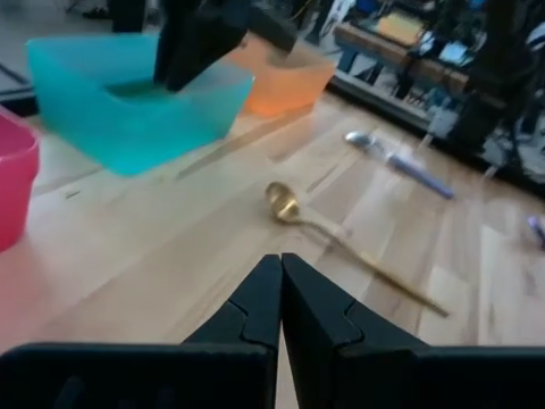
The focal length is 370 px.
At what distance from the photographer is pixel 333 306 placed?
7.2cm

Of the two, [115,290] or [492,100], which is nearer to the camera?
[115,290]

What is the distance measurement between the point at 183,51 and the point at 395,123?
460 millimetres

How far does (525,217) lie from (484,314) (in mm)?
275

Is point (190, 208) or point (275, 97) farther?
point (275, 97)

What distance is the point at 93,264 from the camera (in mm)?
215

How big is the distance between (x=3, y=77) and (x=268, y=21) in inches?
95.60

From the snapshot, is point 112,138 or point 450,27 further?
point 450,27

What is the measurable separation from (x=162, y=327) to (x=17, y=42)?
3064 millimetres

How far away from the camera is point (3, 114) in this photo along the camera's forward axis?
19.1 cm

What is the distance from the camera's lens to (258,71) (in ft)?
1.502

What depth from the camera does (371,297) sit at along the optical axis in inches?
11.08

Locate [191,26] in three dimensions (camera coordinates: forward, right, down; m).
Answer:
(0.288, -0.065, -0.141)

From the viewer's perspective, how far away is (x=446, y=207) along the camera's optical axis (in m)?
0.458

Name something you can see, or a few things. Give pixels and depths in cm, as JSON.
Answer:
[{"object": "gold spoon", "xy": [284, 207], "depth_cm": 31.5}]

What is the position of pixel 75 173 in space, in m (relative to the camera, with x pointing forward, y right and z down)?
(0.274, -0.152, -0.024)

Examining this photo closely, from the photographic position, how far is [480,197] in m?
0.525

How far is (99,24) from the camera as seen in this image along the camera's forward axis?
3233 millimetres
